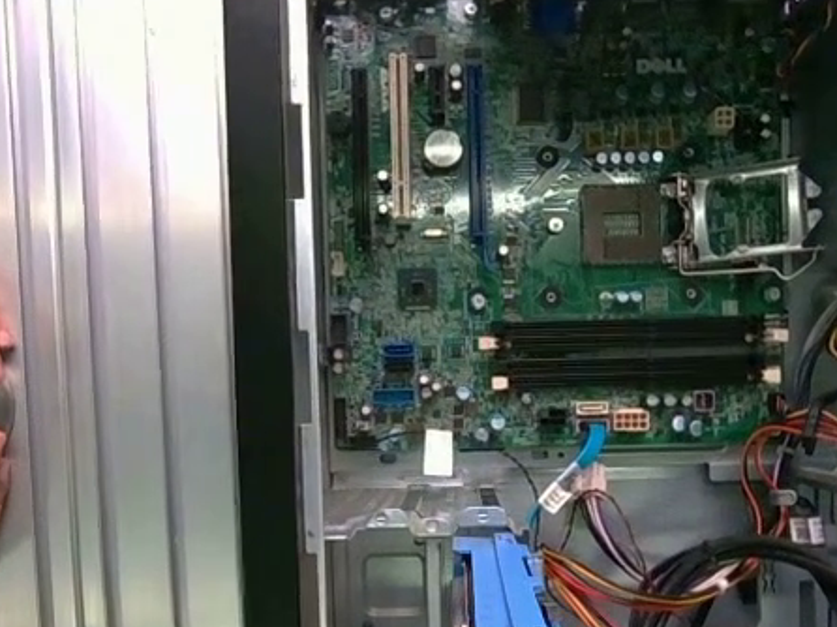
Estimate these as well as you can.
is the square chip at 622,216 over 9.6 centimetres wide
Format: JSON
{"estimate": false}
